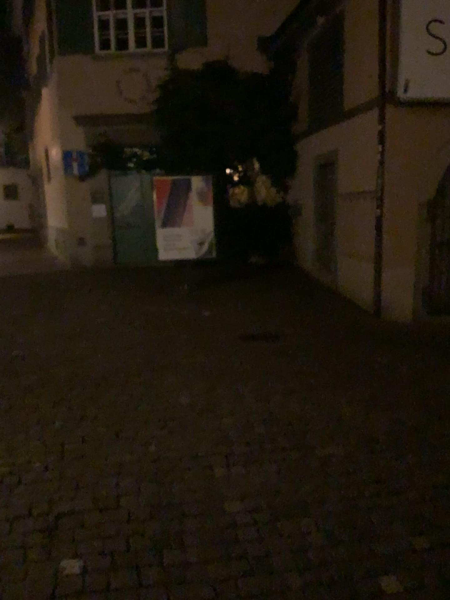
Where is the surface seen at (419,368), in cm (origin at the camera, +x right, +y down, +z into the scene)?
(186, 71, 482)

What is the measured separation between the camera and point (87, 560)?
7.05 feet

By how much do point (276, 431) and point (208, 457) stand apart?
23.3 inches

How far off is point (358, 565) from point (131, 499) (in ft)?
3.73

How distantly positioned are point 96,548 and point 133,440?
3.37ft

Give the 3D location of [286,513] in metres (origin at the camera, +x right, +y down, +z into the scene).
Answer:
(0.31, 1.10, 2.54)

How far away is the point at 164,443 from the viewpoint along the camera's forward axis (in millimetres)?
3223

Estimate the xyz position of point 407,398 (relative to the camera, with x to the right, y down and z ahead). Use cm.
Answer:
(148, 84, 407)

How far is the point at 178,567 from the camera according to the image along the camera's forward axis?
2137 mm

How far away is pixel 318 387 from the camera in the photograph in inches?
170

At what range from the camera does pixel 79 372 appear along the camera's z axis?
4.50 metres

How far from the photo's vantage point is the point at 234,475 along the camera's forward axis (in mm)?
2865

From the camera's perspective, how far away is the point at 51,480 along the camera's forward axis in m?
2.74

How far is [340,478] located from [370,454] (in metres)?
0.38

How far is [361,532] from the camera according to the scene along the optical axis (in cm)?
241

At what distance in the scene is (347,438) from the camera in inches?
132

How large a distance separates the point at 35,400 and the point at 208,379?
1419 mm
